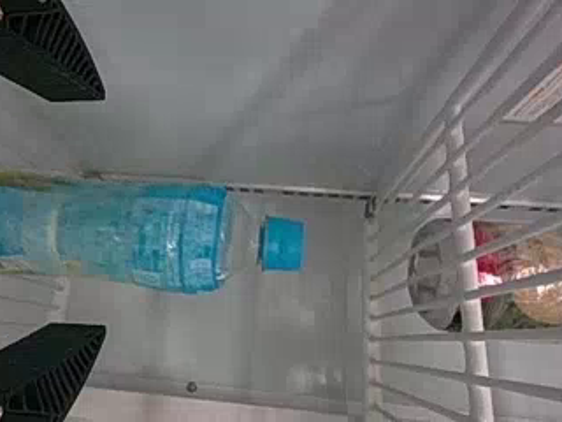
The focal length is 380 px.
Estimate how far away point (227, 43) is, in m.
0.191
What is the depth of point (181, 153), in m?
0.314
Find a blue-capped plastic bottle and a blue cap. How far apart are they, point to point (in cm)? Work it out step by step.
Blue-capped plastic bottle: pixel (167, 238), depth ≈ 19.7 cm
Blue cap: pixel (283, 238), depth ≈ 21.0 cm
Gap in the image plane ≈ 6.1 cm
Depth gap = 21.0 − 19.7 = 1.3 cm
Straight-line distance = √(gap in the image plane² + depth gap²) = √(6.1² + 1.3²) = 6.2 cm
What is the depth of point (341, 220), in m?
0.373
